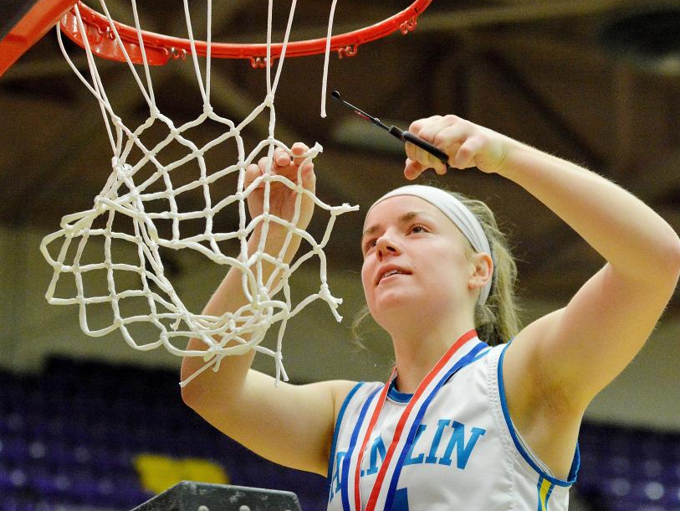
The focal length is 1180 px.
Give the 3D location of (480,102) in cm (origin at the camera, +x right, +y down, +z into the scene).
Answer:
(124, -134, 1037)

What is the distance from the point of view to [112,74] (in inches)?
354

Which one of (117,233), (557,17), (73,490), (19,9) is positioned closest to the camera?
(19,9)

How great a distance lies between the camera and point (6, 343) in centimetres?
1035

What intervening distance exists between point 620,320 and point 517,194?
9005 millimetres

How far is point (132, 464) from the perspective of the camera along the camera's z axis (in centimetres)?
854

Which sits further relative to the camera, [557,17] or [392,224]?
[557,17]

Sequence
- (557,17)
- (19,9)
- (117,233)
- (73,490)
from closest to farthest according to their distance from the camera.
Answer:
(19,9) → (117,233) → (73,490) → (557,17)

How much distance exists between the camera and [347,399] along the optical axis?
2733 mm

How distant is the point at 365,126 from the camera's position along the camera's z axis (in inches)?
427

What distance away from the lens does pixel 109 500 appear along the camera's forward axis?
777 centimetres

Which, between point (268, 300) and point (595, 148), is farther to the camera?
point (595, 148)

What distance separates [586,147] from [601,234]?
335 inches

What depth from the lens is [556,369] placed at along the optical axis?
2.30 metres

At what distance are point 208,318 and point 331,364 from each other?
9.16 metres

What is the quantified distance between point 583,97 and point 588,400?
8496 mm

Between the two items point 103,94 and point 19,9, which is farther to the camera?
point 103,94

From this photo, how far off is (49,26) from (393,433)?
106cm

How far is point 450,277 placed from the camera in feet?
8.48

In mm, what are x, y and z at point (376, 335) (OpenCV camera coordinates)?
(363, 788, 11624)

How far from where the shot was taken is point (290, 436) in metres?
2.69

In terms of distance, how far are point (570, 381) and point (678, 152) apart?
8.14 m

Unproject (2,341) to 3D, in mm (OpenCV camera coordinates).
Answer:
(-2954, 750, 10354)
